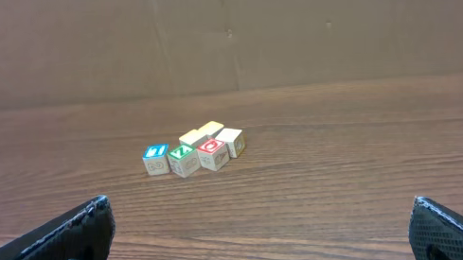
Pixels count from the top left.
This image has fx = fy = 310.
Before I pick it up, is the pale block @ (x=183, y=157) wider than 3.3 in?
No

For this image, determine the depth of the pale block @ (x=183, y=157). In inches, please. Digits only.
16.0

